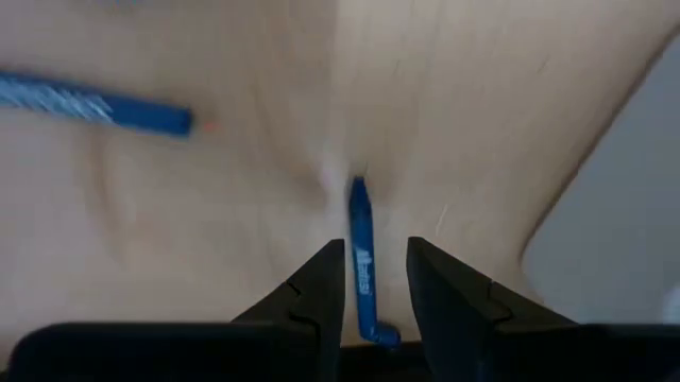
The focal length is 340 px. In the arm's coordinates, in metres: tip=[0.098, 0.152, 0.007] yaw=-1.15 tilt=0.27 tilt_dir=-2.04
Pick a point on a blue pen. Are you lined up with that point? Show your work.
Blue pen: pixel (364, 260)
Where the gripper would land: (366, 226)
Error right in the image ≈ 0.000 m
Error up in the image ≈ -0.014 m
Image right, in the arm's axes = (cos(yaw), sin(yaw)) = (cos(-1.15), sin(-1.15)) = (0.408, -0.913)
Image up, in the arm's axes = (-sin(yaw), cos(yaw)) = (0.913, 0.408)
Move = error right × image right + error up × image up = 0.000 × (0.408, -0.913) + (-0.014) × (0.913, 0.408) = (-0.013, -0.006) m
New position = tip + move = (0.098, 0.152) + (-0.013, -0.006) = (0.085, 0.146) m
Length of the move = √((-0.013)² + (-0.006)²) = 0.014 m
Lined up (within 0.02 m)? 0.014 < 0.02, so yes
